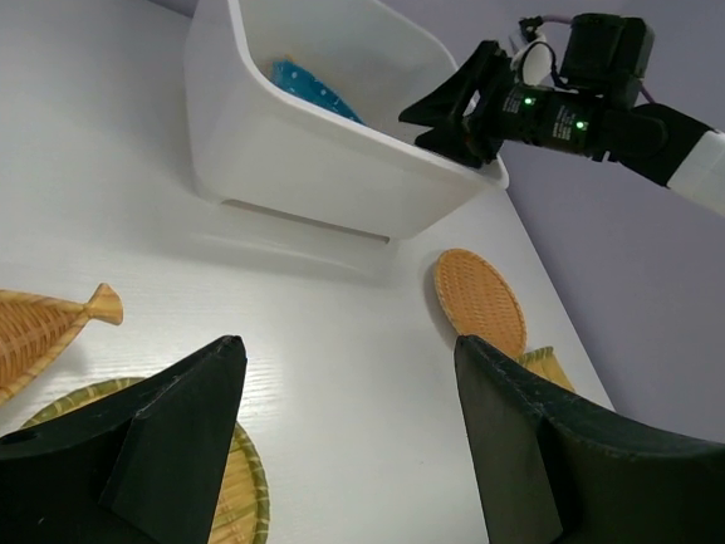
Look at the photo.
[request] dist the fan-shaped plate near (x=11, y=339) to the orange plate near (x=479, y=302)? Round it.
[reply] 22 inches.
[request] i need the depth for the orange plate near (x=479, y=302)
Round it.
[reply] 28 inches.
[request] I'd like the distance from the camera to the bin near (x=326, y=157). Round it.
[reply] 18 inches.
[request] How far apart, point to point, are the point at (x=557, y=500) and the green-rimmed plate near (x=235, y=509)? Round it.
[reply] 13 inches.
